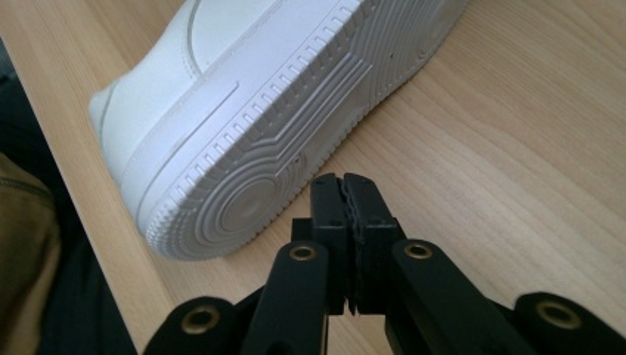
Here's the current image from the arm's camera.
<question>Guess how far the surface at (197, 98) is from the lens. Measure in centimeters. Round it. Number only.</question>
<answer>13</answer>
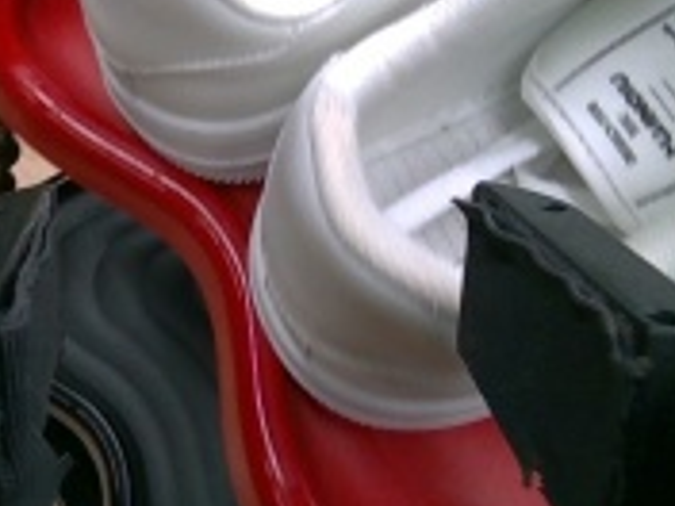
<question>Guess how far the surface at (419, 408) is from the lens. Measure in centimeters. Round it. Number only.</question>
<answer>20</answer>
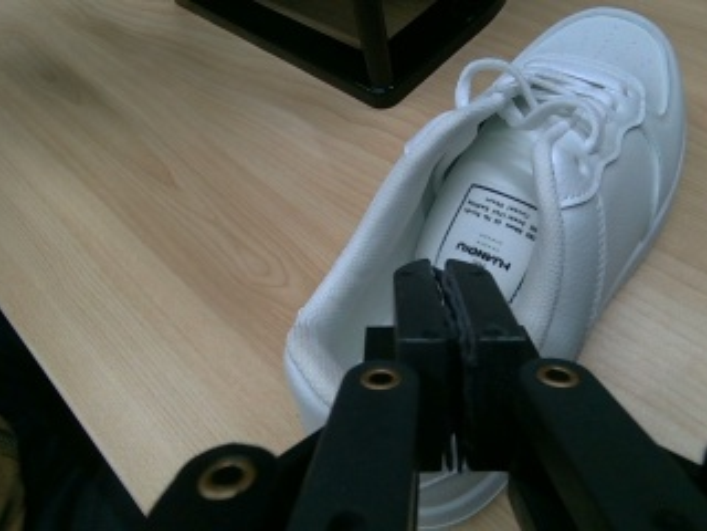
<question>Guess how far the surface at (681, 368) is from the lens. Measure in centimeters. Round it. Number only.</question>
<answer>20</answer>
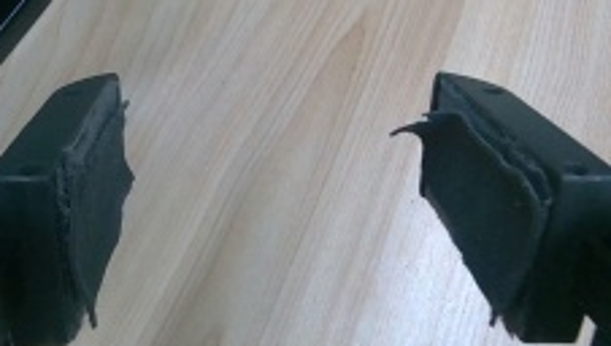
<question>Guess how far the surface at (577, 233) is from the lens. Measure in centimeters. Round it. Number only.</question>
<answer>8</answer>
